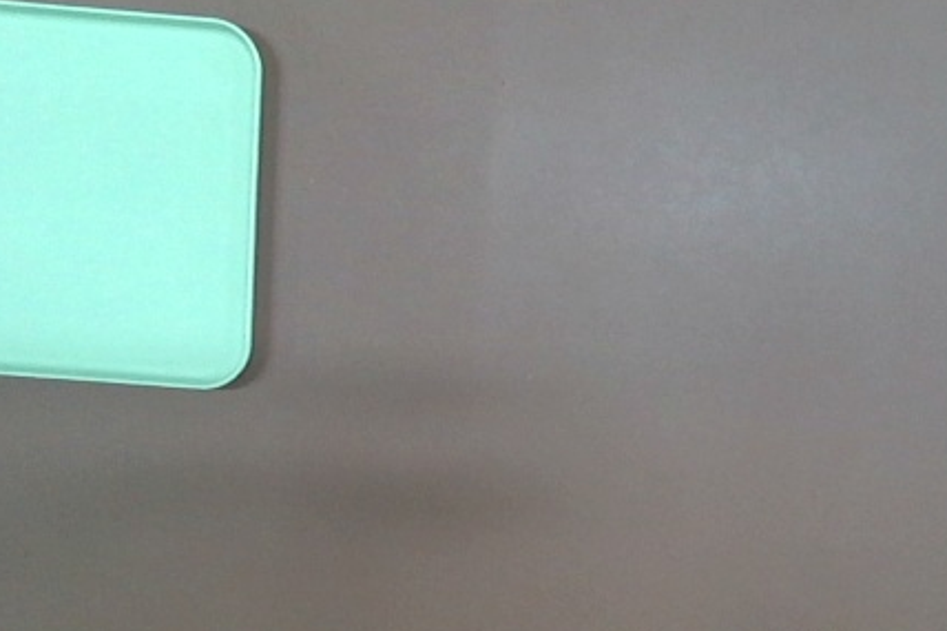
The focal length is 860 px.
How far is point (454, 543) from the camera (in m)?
0.650
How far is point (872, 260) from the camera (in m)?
0.637
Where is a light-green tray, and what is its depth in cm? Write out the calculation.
Location: (71, 145)
Opposite edges: (58, 377), (74, 7)
Size in the image = sqrt((74 - 58)^2 + (377 - 7)^2) = 370 px
Physical size ≈ 26.6 cm
Distance from the camera = focal length * physical size / size in the image = 860 * 26.6 / 370 = 61.8 cm
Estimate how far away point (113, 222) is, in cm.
61.9
